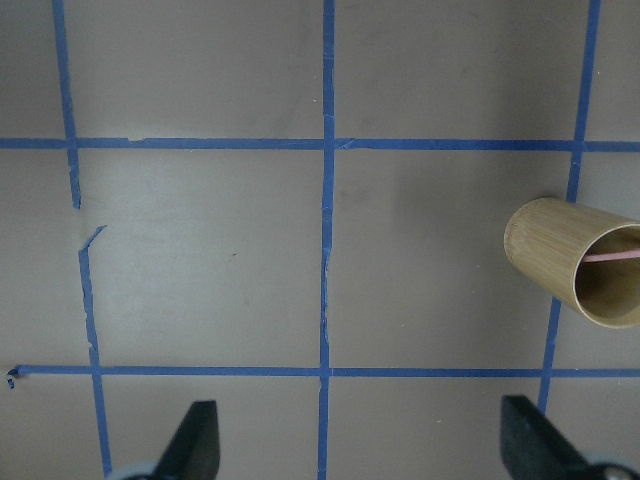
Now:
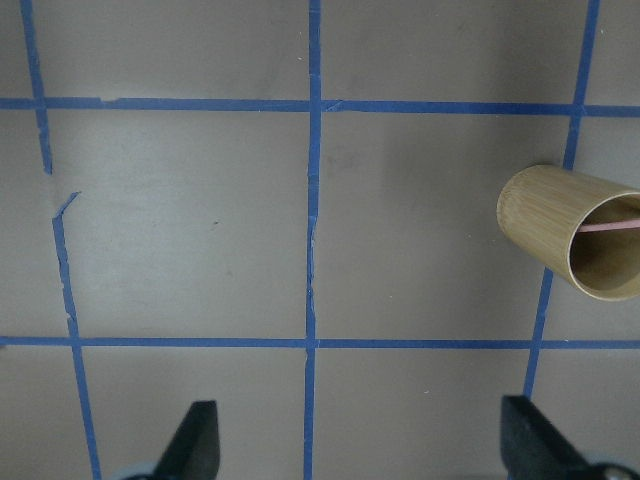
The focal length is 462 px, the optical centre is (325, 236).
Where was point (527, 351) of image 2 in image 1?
[538, 379]
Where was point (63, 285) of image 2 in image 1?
[86, 315]
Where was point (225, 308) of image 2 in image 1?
[241, 337]
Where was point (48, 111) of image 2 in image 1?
[79, 150]
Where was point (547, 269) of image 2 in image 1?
[554, 298]
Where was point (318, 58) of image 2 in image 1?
[332, 100]
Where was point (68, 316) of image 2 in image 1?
[90, 345]
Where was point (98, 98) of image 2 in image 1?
[126, 138]
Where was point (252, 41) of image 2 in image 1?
[270, 85]
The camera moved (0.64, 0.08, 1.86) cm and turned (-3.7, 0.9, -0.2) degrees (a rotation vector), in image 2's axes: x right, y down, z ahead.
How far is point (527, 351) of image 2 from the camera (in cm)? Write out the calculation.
In image 1: (538, 379)
Lens distortion: small
With the camera's turn undone = (538, 379) rotated by (3.7, -0.9, 0.2) degrees = (525, 347)
Disparity in y = 347 - 351 = -4 px, too small to triangulate
Depth by eye ~ 48.8 cm
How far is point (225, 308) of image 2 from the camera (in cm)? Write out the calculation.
In image 1: (241, 337)
Lens distortion: small
With the camera's turn undone = (241, 337) rotated by (3.7, -0.9, 0.2) degrees = (234, 306)
Disparity in x = 234 - 225 = 9 px, too small to triangulate
Depth by eye ~ 46.9 cm
